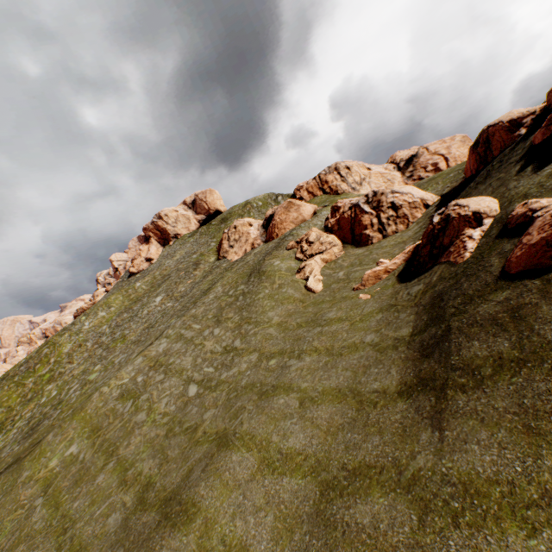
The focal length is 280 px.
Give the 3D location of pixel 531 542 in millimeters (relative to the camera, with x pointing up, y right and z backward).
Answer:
(-4881, 4676, -5047)

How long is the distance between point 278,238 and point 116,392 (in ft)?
90.4

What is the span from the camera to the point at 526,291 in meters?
8.67

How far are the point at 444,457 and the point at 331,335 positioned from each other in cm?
1009

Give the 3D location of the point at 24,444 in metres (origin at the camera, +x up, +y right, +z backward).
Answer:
(-16.17, -24.11, -26.47)

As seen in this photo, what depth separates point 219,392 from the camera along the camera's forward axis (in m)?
17.8

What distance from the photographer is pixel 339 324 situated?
17688 mm

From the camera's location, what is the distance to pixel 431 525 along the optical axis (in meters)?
6.05

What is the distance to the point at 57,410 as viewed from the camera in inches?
1201

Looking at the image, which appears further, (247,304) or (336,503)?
(247,304)

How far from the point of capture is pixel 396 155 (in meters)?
61.6

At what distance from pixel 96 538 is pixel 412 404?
14533 mm

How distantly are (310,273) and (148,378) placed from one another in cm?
1736

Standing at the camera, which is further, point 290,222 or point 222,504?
point 290,222

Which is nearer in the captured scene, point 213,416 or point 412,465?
point 412,465

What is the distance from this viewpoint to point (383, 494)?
23.7ft

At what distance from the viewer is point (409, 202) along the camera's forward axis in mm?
29391

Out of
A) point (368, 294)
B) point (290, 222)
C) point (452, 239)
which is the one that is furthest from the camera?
point (290, 222)

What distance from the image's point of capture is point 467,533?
5602 millimetres

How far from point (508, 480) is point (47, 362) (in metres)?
57.9

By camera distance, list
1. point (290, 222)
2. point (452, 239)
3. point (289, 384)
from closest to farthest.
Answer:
1. point (289, 384)
2. point (452, 239)
3. point (290, 222)

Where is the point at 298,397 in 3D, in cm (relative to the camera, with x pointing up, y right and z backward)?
(-575, 108, -1309)

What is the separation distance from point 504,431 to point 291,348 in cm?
1251
